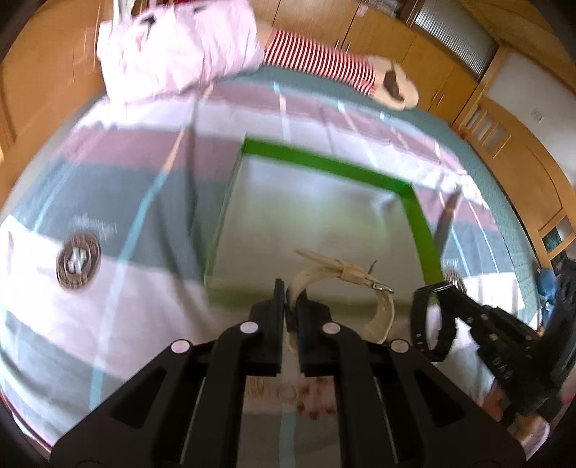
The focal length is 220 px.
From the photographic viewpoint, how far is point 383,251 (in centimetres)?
32.2

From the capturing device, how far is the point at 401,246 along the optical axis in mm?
327

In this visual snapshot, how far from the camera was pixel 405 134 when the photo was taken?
25.99 inches

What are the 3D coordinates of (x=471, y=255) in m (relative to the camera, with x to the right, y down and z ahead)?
(0.442, 0.063, 0.395)

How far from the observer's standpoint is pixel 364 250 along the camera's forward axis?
1.028ft

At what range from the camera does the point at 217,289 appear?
0.566 ft

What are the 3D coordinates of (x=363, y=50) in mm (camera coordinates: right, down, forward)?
(413, -977, 863)

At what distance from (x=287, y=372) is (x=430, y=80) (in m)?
1.63

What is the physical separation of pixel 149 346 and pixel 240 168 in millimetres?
259

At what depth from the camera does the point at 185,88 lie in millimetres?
445

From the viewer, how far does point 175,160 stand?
313 mm

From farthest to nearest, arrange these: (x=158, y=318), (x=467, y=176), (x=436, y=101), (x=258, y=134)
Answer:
1. (x=436, y=101)
2. (x=467, y=176)
3. (x=258, y=134)
4. (x=158, y=318)

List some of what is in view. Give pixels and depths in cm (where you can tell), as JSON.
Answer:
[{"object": "striped bedspread", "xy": [108, 288], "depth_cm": 18.6}, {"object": "cream watch", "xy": [382, 317]}, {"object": "green box", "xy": [324, 167], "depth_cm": 31.9}]

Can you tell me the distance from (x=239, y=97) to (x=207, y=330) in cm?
52.9

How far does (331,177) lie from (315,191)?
1.51 inches

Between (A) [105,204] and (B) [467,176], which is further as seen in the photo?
(B) [467,176]

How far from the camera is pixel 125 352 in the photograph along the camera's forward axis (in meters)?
0.16

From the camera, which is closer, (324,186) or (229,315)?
(229,315)
